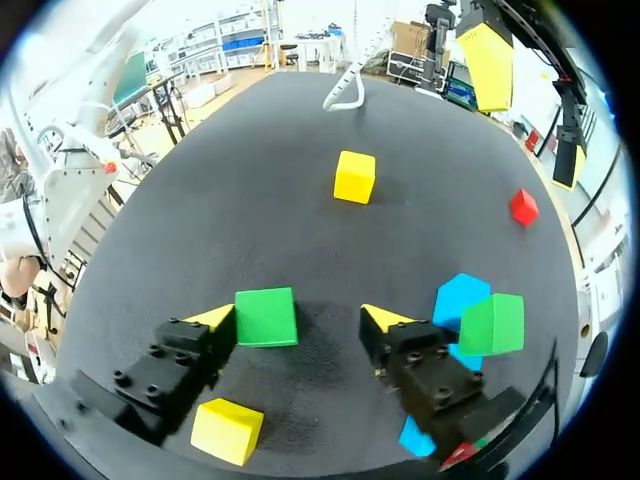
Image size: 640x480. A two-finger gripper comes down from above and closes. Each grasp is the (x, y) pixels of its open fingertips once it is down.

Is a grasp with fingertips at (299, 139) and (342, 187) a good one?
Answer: No

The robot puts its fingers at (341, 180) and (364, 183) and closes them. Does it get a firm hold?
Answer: No

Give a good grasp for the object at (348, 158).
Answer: [[324, 177], [382, 189]]

